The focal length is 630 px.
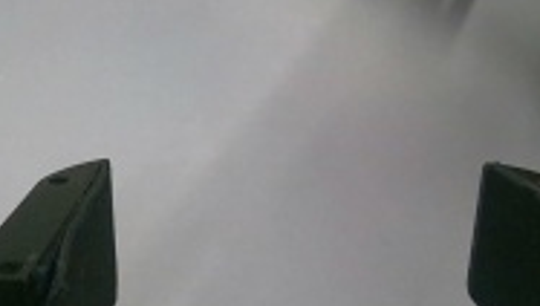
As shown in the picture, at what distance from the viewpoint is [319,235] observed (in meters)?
0.213

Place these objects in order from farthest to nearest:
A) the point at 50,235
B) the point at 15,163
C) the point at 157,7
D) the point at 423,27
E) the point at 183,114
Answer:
1. the point at 423,27
2. the point at 157,7
3. the point at 183,114
4. the point at 15,163
5. the point at 50,235

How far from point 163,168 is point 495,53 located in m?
0.186

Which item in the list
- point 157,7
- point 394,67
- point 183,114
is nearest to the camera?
point 183,114

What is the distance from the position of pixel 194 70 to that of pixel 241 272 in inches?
3.30

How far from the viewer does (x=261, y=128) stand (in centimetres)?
23.2

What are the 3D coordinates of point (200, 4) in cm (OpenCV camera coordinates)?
(-2.9, -6.1, 26.1)

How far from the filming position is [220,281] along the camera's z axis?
0.189m

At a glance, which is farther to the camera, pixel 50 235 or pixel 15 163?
pixel 15 163

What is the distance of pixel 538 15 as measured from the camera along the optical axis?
34.7cm

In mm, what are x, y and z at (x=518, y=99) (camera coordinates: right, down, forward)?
(113, -24, 297)

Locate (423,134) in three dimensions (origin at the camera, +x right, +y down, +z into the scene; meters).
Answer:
(0.062, -0.007, 0.260)

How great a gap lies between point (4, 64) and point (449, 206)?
169 millimetres

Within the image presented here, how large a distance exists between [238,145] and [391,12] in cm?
12.3

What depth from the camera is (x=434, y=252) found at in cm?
22.6

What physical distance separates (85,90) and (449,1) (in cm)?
19.7

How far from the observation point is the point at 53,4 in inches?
9.19

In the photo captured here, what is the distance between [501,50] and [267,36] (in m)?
0.125

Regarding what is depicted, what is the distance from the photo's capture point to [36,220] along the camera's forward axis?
0.268 feet

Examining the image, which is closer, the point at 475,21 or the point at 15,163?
the point at 15,163

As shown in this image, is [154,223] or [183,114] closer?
[154,223]

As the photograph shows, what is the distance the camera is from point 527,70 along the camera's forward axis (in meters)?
0.314

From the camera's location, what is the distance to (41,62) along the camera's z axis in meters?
0.215
